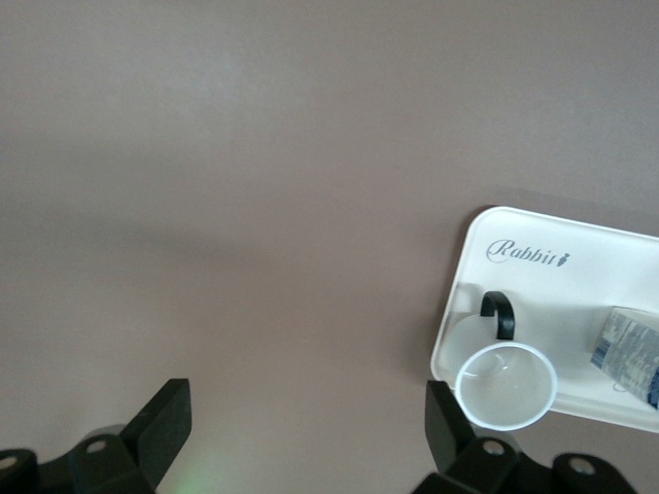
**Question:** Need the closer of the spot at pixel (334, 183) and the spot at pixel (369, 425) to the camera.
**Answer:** The spot at pixel (334, 183)

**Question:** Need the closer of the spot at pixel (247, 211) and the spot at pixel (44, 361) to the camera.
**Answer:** The spot at pixel (247, 211)

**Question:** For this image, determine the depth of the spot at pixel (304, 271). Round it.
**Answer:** Approx. 46 cm

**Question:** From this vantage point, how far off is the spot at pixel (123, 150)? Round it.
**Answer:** Approx. 44 cm

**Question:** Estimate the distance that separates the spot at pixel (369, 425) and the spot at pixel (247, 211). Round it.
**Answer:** Approx. 31 cm

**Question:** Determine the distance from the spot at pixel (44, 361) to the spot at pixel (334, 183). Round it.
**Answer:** Approx. 45 cm

